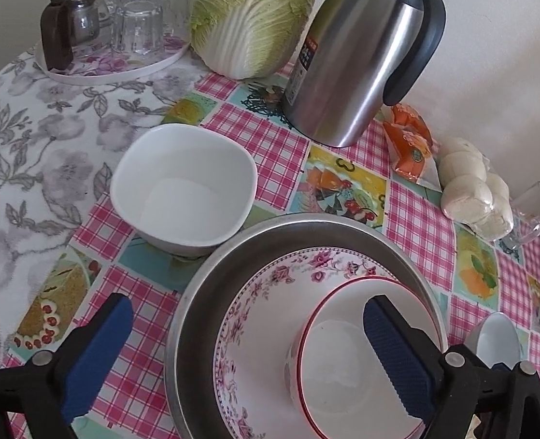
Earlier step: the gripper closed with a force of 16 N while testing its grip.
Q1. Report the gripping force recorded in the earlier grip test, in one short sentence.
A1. The gripping force was 16 N.

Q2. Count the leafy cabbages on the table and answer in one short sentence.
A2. There is one cabbage.

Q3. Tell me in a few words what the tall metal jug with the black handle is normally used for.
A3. Holding and pouring drinks

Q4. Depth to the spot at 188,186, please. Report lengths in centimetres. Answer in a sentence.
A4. It's roughly 28.2 cm from the lens.

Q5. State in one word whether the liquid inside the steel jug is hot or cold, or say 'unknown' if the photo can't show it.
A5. Unknown

